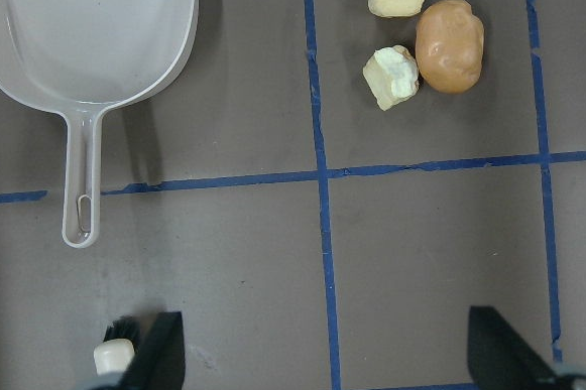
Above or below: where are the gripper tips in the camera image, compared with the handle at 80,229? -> Below
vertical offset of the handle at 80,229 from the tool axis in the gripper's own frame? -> Down: 4.0 centimetres
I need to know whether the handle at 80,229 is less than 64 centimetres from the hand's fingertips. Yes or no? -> Yes
